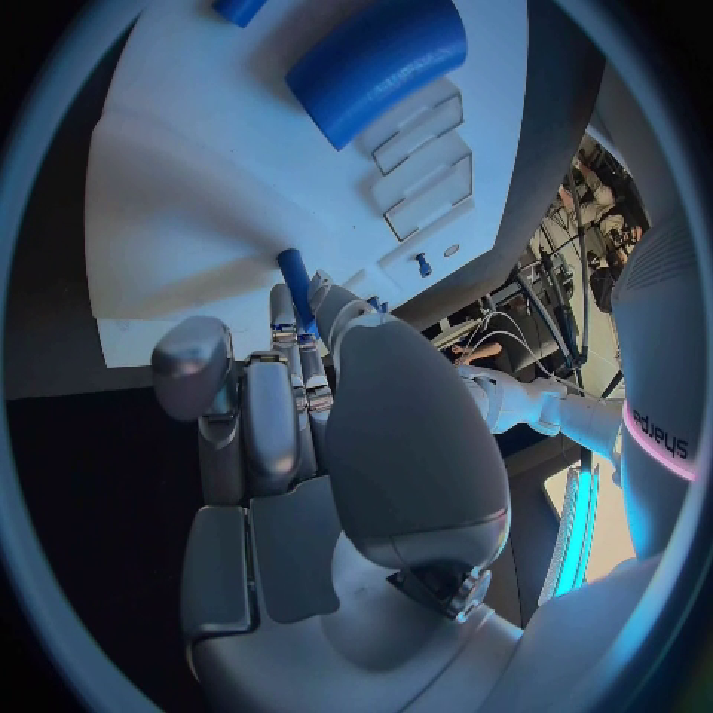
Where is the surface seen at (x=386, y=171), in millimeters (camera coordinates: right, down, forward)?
(20, -83, 94)

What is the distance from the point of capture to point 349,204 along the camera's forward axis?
0.121 meters

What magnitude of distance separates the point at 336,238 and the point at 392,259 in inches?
3.02

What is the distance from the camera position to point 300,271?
124mm

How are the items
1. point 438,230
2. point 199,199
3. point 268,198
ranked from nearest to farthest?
point 199,199, point 268,198, point 438,230

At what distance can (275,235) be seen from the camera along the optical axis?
117 mm

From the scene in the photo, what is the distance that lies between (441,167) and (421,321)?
1.563 feet

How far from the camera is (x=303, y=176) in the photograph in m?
0.090

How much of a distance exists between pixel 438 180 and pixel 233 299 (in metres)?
0.172

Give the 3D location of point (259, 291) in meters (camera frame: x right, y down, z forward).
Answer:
(-0.080, -0.044, 0.160)

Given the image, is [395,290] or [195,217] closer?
[195,217]

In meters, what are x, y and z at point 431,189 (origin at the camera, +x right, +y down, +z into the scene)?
(0.053, -0.088, 0.109)

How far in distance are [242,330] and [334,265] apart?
0.382 ft

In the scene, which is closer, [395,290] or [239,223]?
[239,223]

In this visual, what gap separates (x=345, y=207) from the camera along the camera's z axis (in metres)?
0.122

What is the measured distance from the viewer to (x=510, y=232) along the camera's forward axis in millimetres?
242

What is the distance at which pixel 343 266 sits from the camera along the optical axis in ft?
0.603

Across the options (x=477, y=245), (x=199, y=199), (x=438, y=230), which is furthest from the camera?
(x=477, y=245)

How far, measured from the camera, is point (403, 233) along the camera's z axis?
14.1 centimetres

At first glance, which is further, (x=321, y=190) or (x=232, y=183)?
(x=321, y=190)

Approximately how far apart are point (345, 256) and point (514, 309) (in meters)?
1.652

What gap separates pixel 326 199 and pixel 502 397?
393 mm

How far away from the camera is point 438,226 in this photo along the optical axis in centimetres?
16.9
